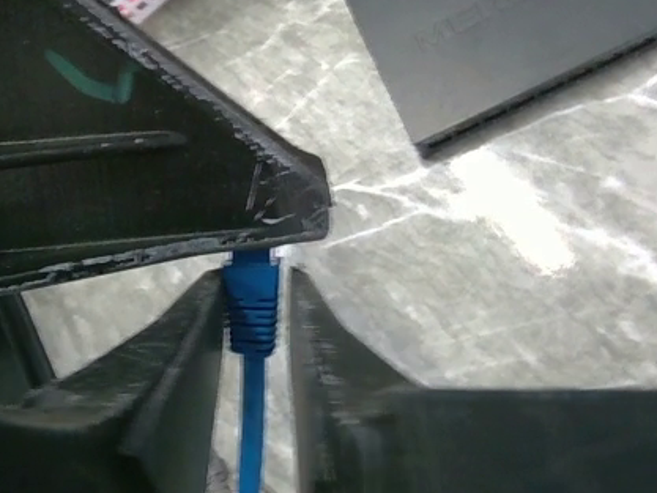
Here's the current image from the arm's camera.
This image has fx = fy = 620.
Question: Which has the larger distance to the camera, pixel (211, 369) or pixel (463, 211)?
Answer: The farther one is pixel (463, 211).

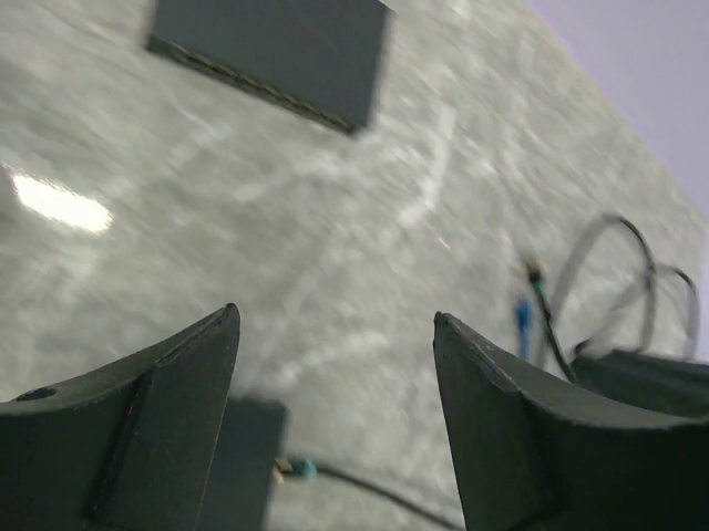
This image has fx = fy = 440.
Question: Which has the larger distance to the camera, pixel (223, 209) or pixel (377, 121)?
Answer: The farther one is pixel (377, 121).

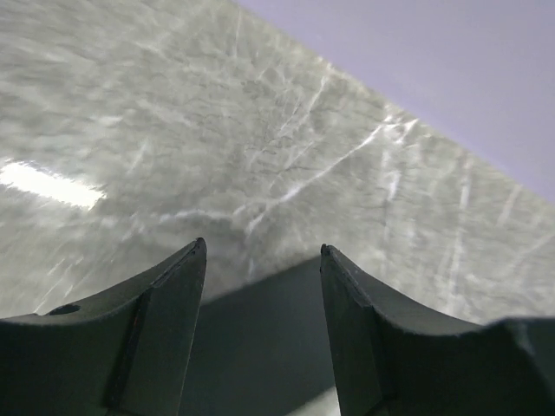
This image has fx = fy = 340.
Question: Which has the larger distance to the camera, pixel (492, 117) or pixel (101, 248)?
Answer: The farther one is pixel (492, 117).

